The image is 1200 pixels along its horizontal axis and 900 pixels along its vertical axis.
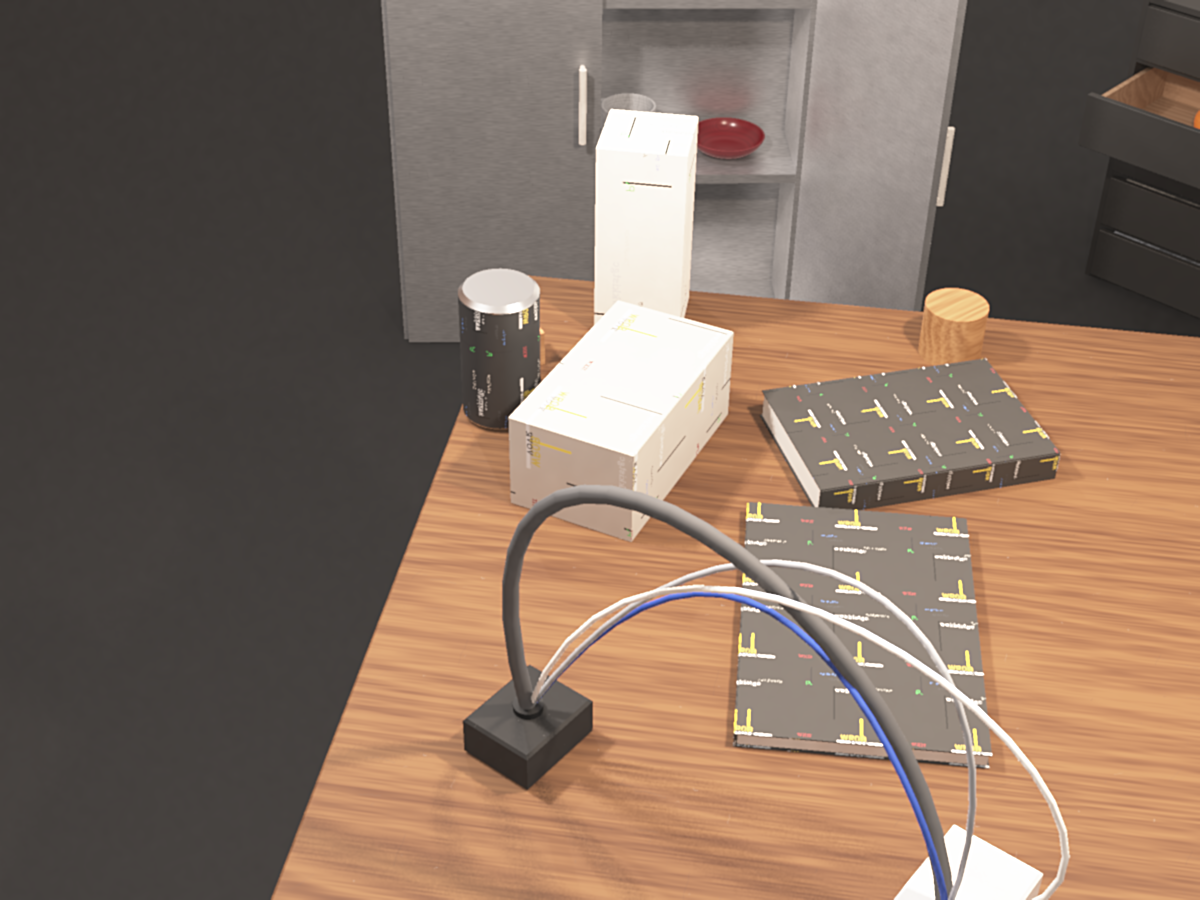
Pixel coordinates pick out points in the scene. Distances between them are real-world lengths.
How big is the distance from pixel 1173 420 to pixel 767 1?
1293 mm

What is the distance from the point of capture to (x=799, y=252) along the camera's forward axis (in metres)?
2.764

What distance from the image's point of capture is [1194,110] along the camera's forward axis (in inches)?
112.87

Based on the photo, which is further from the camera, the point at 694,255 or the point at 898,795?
the point at 694,255

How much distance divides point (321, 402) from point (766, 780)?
5.677 feet

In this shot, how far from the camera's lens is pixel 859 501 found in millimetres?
1317

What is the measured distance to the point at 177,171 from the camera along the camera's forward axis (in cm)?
333.4

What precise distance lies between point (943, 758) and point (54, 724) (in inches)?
54.64

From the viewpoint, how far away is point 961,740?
1.110 m

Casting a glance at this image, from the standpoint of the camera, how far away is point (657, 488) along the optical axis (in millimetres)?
1308

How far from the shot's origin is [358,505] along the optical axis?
2498mm

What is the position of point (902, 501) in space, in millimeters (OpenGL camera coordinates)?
(239, -41, -1329)

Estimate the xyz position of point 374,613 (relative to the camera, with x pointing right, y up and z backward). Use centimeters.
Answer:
(-31.0, -22.5, -231.0)

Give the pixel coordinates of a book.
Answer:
(903, 572)

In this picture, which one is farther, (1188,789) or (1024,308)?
(1024,308)

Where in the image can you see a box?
(644, 211)

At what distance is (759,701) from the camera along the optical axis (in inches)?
44.73

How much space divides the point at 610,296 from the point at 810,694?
0.486 m

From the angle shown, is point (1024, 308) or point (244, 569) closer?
point (244, 569)
